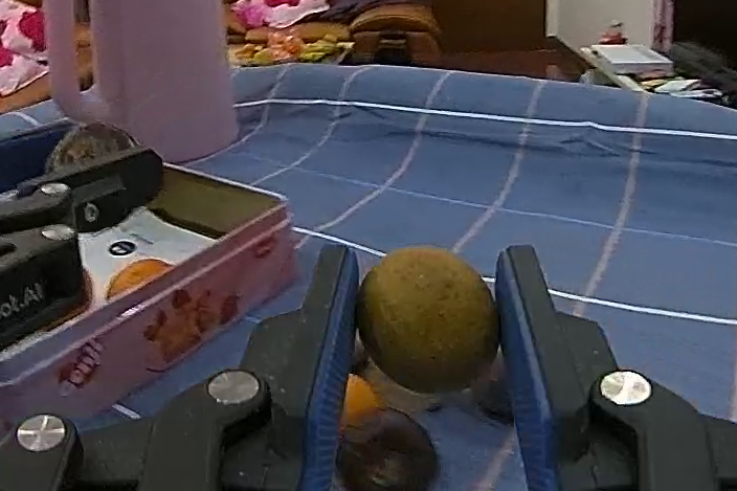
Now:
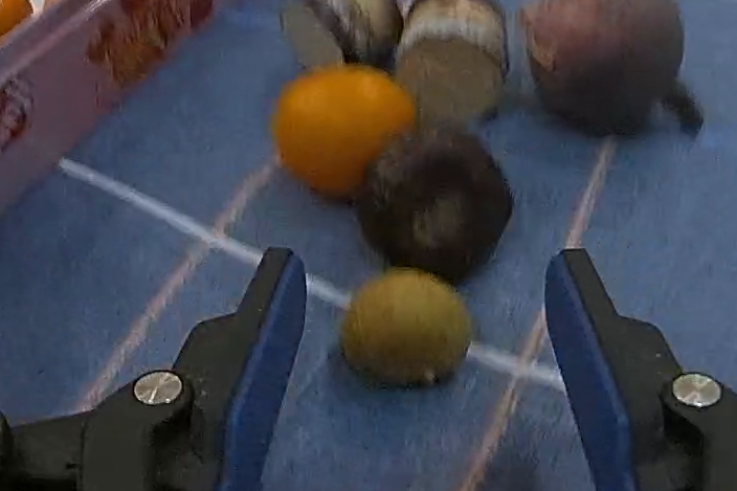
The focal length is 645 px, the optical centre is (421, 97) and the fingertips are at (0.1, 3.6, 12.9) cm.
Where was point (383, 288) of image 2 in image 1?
out of view
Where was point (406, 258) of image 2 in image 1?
out of view
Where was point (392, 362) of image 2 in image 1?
out of view
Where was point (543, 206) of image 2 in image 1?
[464, 467]
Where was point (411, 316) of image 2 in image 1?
out of view
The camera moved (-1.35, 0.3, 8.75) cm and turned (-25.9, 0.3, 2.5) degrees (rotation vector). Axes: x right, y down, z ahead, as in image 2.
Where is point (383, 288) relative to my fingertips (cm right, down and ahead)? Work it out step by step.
Match in image 1: out of view, so can't triangulate
Depth ≈ 13.1 cm
Right of the camera = (x − centre x) × depth / focal length = (383 − 421) × 13.1 / 645 = -0.8 cm
Down from the camera = (y − centre y) × depth / focal length = (288 − 97) × 13.1 / 645 = 3.9 cm
From the fingertips = (right, down, depth) − fingertips = (-0.8, 3.9, 13.1) − (0.1, 3.6, 12.9) = (-0.9, 0.3, 0.2) cm
Would the fingertips close on that exact spot? yes
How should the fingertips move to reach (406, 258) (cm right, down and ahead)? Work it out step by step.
Match in image 1: out of view, so can't triangulate
Depth ≈ 14.5 cm
Right of the camera = (x − centre x) × depth / focal length = (406 − 421) × 14.5 / 645 = -0.3 cm
Down from the camera = (y − centre y) × depth / focal length = (258 − 97) × 14.5 / 645 = 3.6 cm
From the fingertips = (right, down, depth) − fingertips = (-0.3, 3.6, 14.5) − (0.1, 3.6, 12.9) = (-0.4, 0.0, 1.6) cm
Would the fingertips close on that exact spot? no
